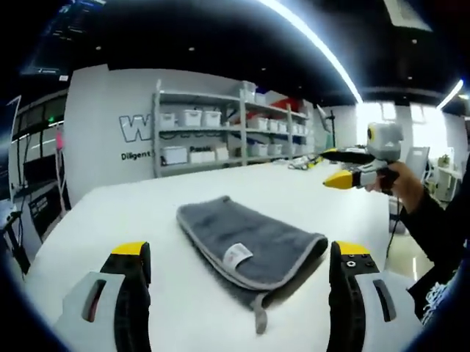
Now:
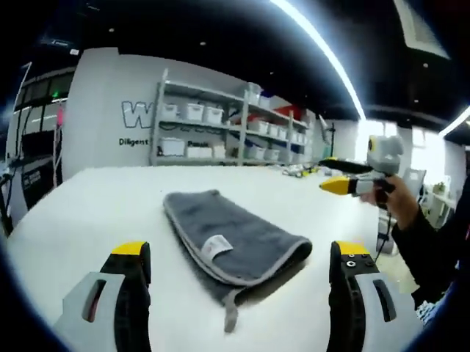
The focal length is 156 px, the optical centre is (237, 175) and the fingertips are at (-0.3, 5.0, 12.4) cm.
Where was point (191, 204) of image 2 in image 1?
[204, 215]
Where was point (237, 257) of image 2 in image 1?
[258, 263]
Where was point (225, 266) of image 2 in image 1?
[248, 273]
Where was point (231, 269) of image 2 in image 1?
[255, 275]
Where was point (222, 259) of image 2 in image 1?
[245, 266]
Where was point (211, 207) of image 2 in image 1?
[224, 215]
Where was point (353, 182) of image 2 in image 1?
[357, 175]
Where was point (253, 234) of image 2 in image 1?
[269, 237]
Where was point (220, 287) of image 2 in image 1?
[246, 292]
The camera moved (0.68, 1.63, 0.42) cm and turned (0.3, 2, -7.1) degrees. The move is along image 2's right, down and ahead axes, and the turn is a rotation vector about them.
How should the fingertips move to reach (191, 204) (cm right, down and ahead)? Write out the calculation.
Same point in image 1: (204, 215)
Lens distortion: small
With the camera's turn undone = (204, 215) rotated by (-0.3, -2, 7.1) degrees = (193, 211)
Disparity in y = 211 - 204 = 7 px, too small to triangulate
Estimated depth ≈ 35.4 cm
Right of the camera ≈ -11.1 cm
Down from the camera ≈ 7.0 cm
From the fingertips = (right, down, depth) - fingertips = (-11.1, 7.0, 35.4) - (-0.3, 5.0, 12.4) = (-10.8, 2.0, 23.0) cm
Between the fingers? no
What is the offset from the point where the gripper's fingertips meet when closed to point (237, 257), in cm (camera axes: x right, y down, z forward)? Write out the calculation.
Same point in image 1: (258, 263)
Lens distortion: too large to triangulate
Estimated depth ≈ 19.3 cm
Right of the camera ≈ -0.1 cm
Down from the camera ≈ 11.3 cm
From the fingertips = (right, down, depth) - fingertips = (-0.1, 11.3, 19.3) - (-0.3, 5.0, 12.4) = (0.2, 6.3, 6.9) cm
Between the fingers? no
